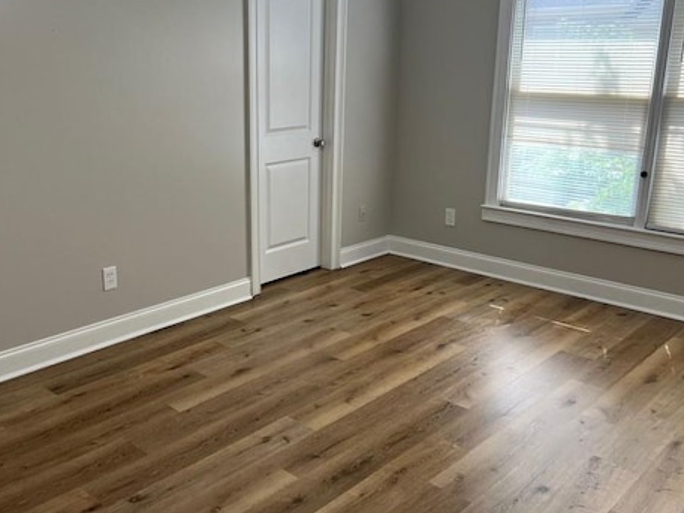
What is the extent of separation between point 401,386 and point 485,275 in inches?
73.5

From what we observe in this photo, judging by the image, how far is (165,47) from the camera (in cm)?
354

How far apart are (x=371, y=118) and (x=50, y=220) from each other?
2.57 meters

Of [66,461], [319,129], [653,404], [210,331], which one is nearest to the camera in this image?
[66,461]

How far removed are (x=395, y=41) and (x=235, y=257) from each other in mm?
2080

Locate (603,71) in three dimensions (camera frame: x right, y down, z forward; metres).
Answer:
(1.56, -1.11, 4.21)

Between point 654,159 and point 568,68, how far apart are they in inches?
30.4

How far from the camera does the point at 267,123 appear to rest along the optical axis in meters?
4.33

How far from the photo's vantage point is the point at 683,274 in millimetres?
4142

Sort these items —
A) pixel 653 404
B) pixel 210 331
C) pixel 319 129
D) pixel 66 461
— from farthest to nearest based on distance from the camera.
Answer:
pixel 319 129
pixel 210 331
pixel 653 404
pixel 66 461

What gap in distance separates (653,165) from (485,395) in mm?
1866

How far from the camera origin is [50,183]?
3186 millimetres

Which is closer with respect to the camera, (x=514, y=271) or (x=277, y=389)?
(x=277, y=389)

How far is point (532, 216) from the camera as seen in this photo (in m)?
4.67

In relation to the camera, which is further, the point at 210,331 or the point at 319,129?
the point at 319,129

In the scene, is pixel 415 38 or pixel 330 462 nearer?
pixel 330 462

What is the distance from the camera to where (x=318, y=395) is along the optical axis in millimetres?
3169

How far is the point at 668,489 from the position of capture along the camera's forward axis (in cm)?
259

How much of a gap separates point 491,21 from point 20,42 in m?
2.98

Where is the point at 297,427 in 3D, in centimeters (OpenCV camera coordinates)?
(-19, 72, 290)

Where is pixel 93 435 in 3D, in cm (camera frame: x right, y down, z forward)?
(-102, 74, 276)

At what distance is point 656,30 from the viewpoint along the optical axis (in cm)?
397

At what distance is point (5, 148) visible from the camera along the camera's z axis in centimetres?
299
